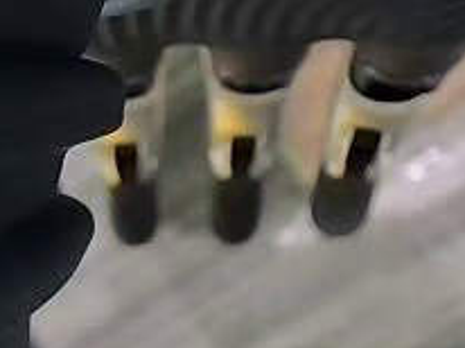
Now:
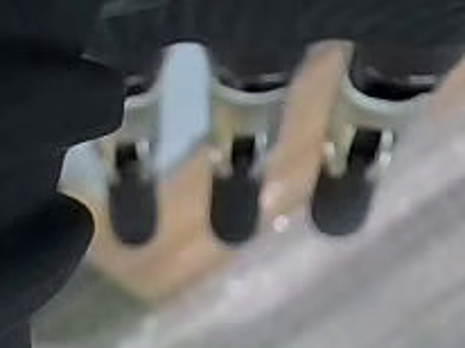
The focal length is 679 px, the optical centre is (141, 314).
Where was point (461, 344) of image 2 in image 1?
out of view
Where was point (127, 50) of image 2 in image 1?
on the gripper
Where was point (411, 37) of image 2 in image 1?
on the gripper
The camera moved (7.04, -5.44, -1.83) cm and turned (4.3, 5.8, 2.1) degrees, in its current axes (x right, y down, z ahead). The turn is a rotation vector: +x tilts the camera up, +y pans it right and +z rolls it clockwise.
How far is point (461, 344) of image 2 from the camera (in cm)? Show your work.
Match in image 1: out of view, so can't triangulate
Depth by eye ≈ 54.0 cm
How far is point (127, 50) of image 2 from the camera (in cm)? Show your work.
Match in image 1: it moves with the camera, so can't triangulate
Depth by eye ≈ 10.1 cm
